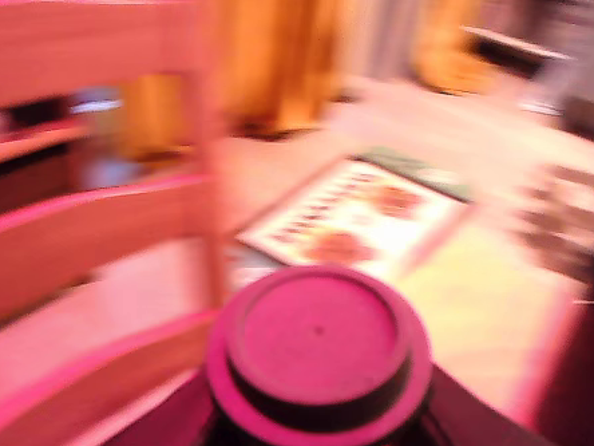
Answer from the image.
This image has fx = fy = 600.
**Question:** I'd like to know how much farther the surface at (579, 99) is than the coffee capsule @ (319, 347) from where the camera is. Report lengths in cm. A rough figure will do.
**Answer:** Around 220 cm

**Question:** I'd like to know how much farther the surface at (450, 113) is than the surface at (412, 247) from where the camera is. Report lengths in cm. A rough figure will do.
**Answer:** Around 77 cm

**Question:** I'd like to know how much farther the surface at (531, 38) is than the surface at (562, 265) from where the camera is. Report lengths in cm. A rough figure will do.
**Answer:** Around 116 cm

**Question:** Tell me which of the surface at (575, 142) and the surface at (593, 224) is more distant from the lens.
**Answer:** The surface at (575, 142)

